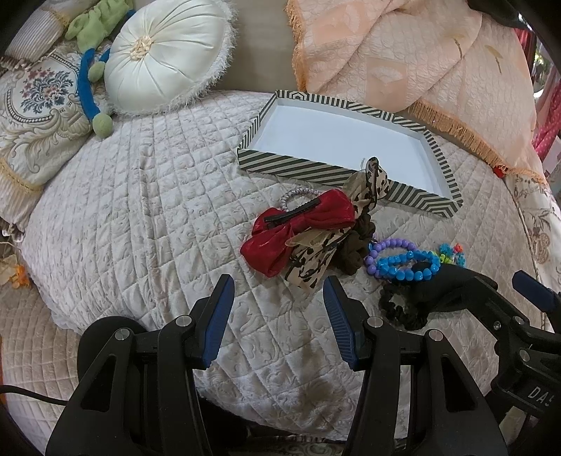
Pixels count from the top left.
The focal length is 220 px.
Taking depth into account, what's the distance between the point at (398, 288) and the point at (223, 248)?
About 180 mm
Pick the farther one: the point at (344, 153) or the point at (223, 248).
The point at (344, 153)
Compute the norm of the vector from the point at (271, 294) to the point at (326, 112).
About 375 mm
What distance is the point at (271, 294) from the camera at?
About 191 mm
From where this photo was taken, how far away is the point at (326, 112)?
About 390 mm
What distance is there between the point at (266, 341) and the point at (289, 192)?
About 173 mm
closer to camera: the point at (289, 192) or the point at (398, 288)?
The point at (398, 288)
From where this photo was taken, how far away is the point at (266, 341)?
About 170 mm
